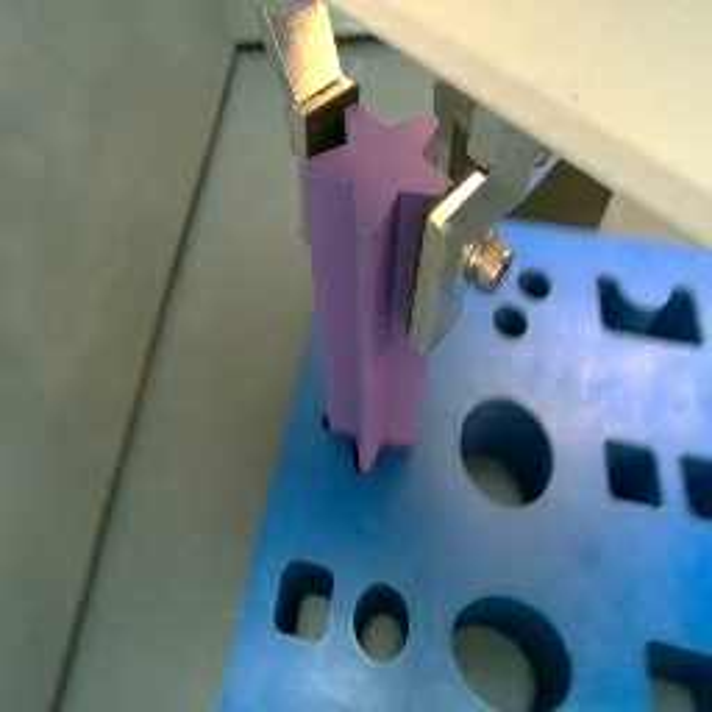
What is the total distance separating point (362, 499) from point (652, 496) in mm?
133

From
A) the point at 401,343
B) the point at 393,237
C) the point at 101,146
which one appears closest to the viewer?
the point at 393,237

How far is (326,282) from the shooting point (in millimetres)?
142

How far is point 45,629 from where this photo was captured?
0.708 feet

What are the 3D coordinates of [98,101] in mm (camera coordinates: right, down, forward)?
(-187, -145, 323)

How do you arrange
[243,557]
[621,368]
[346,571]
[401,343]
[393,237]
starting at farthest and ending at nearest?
[243,557] → [621,368] → [346,571] → [401,343] → [393,237]

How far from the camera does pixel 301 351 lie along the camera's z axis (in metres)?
0.299

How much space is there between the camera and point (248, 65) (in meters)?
0.466

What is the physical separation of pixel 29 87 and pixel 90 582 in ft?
0.802

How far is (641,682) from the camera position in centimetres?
16.1

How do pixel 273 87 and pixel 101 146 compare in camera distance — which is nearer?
pixel 101 146

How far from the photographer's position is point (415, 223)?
124mm

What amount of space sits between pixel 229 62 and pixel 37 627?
412mm

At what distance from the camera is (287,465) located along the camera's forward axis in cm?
20.8

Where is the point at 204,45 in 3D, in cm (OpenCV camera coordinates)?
(-14.3, -23.4, 43.0)

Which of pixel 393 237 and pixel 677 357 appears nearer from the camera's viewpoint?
pixel 393 237

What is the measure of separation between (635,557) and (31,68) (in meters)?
0.411

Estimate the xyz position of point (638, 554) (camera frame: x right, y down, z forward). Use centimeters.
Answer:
(12.2, 6.2, 18.1)

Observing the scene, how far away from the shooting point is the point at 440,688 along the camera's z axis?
16.3 centimetres

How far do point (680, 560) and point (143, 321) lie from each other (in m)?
0.316

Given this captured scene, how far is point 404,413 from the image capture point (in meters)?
0.183

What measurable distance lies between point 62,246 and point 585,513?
316 mm

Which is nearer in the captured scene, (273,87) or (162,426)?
(162,426)
